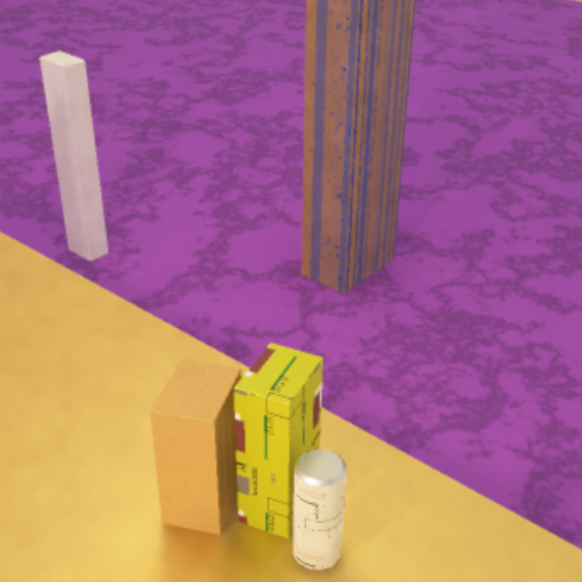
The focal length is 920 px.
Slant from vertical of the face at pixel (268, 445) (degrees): 0°
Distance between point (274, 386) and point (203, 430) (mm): 86 mm
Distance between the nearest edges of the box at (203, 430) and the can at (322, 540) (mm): 85 mm
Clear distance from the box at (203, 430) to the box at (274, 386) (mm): 14 mm
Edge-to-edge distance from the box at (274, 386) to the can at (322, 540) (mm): 11 mm
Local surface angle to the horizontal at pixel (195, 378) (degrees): 0°
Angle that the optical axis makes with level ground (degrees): 33°
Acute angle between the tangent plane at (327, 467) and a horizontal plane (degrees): 0°
